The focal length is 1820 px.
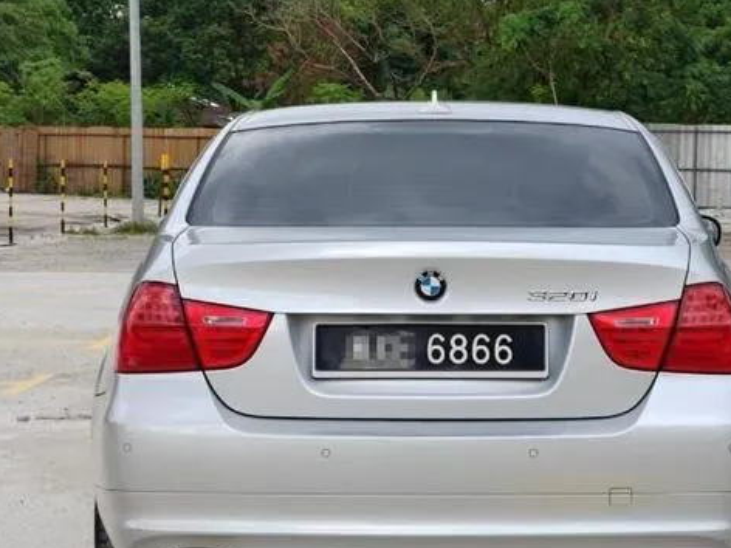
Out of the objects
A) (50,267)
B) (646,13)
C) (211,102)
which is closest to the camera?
(50,267)

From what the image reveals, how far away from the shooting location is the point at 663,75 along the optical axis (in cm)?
4793

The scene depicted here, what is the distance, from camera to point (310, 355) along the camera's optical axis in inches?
180

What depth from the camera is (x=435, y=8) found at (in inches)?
2002

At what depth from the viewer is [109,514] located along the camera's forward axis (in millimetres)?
4666

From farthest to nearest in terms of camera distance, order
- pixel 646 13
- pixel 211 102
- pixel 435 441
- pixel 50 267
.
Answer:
pixel 211 102 > pixel 646 13 > pixel 50 267 > pixel 435 441

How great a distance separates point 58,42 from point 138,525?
62.2 m

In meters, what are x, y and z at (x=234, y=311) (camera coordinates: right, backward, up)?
(-0.33, -4.58, -0.10)

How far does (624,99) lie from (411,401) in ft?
143

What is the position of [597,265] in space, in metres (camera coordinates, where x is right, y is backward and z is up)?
(0.58, -4.55, 0.02)

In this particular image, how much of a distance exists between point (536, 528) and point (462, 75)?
4816 cm

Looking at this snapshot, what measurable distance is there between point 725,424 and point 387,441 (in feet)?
2.79

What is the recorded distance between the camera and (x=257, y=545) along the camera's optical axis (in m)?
4.51

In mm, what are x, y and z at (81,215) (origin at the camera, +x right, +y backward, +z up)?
(-5717, -36835, 1167)

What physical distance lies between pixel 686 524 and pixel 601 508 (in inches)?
8.9

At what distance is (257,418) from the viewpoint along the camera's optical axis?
14.9 ft

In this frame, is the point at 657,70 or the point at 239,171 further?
the point at 657,70

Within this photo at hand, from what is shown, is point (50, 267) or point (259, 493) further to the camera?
point (50, 267)

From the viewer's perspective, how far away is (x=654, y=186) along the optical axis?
5.18 m

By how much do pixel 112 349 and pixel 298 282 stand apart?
2.06ft

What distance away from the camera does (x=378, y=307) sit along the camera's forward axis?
4.52 meters

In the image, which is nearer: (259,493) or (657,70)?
(259,493)

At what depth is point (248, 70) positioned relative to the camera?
206ft
